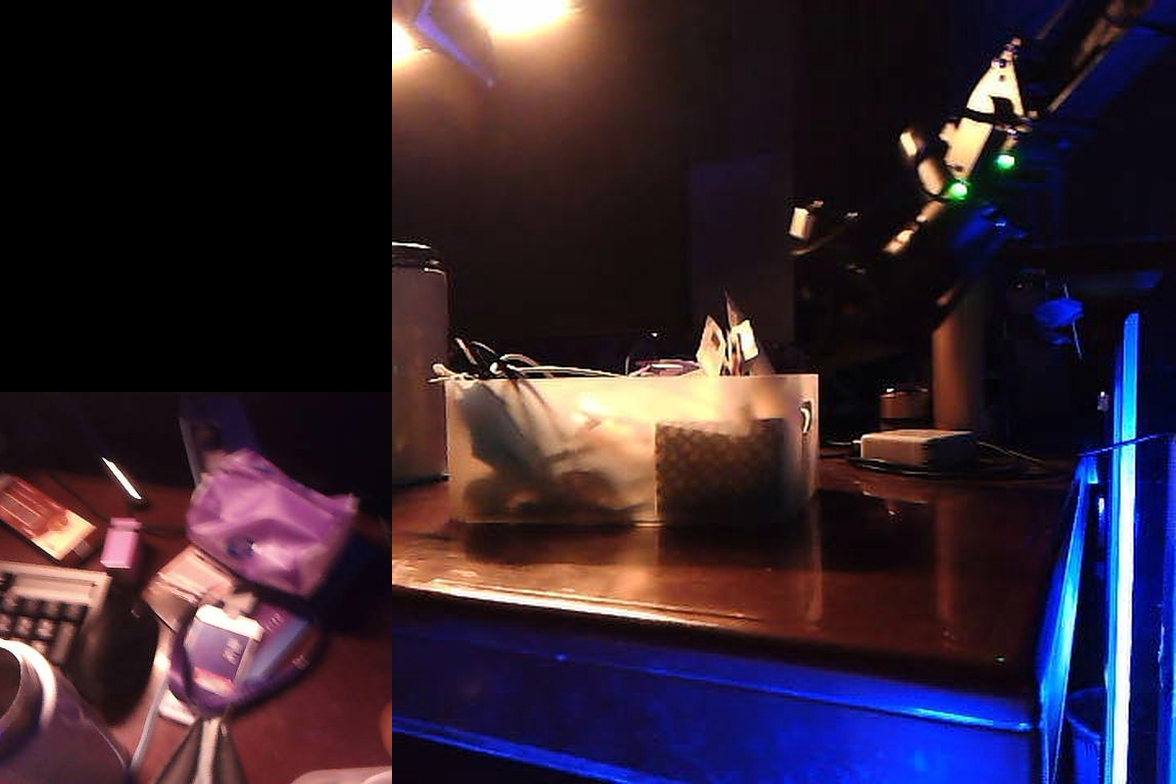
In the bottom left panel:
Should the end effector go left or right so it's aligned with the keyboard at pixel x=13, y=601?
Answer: Left, that's it.
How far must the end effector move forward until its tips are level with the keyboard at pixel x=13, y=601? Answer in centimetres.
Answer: About 27.6 cm along the axis.
